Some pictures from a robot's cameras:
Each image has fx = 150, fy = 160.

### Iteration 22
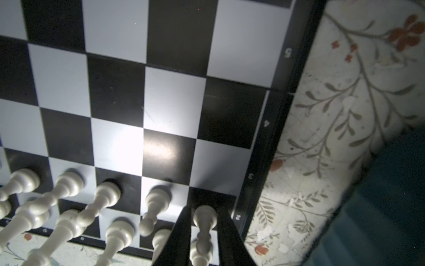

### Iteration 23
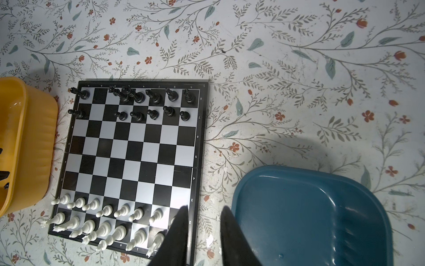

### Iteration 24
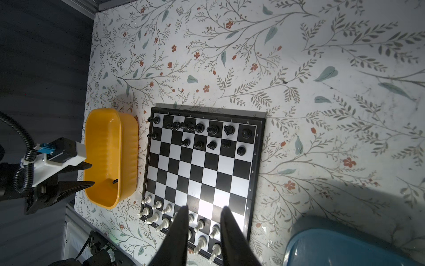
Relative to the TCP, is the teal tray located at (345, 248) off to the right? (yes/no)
Yes
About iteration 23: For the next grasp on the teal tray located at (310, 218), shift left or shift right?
right
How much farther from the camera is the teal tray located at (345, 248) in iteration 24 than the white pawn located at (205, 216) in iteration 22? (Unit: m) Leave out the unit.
0.131
